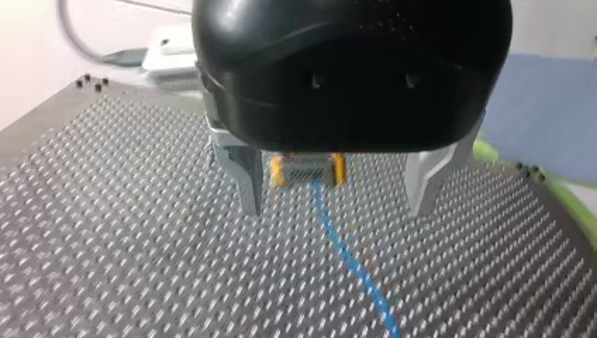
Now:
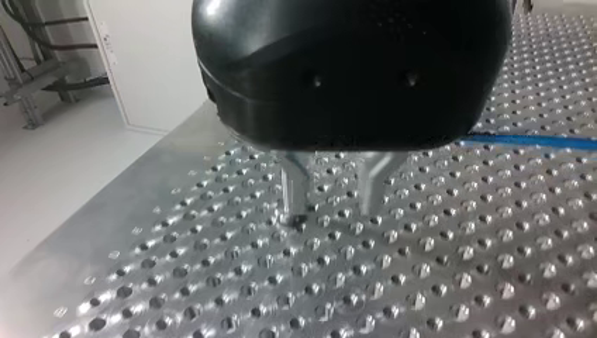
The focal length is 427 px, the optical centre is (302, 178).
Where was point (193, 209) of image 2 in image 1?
out of view
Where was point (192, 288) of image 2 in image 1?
out of view
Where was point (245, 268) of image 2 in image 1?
out of view
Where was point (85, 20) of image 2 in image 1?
out of view
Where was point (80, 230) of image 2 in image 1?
out of view
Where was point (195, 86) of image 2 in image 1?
out of view
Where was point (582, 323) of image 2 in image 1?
out of view
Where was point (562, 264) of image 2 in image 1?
out of view
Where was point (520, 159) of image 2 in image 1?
[163, 276]
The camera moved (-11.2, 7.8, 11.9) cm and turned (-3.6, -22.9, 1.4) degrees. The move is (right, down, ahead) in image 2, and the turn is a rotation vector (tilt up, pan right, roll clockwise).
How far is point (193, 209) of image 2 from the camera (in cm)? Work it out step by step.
Same point in image 1: out of view, so can't triangulate
Depth ≈ 27.2 cm
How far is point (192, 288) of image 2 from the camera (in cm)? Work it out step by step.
Same point in image 1: out of view, so can't triangulate
Depth ≈ 22.1 cm
